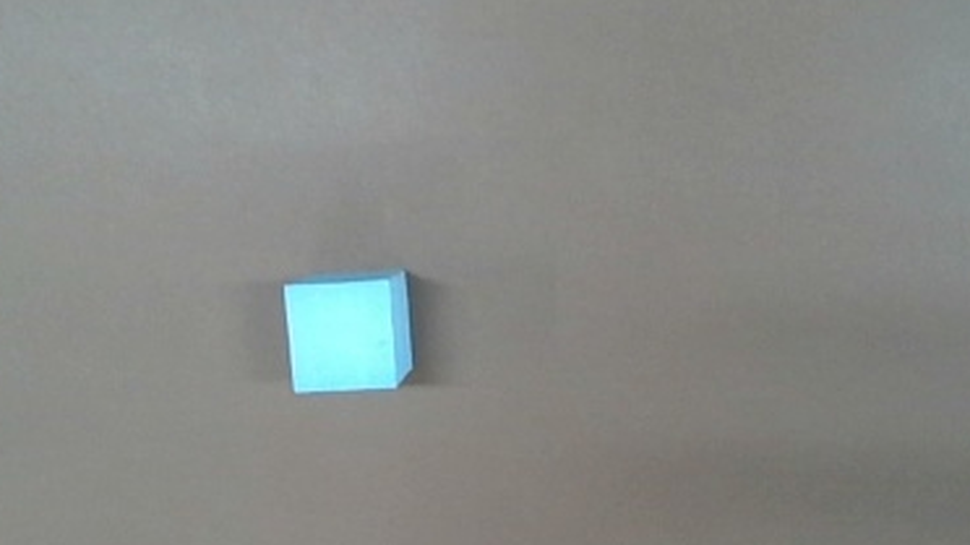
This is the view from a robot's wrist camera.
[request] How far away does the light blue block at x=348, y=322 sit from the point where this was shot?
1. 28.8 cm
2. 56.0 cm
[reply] 2
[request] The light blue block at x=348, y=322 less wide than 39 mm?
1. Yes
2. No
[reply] 2
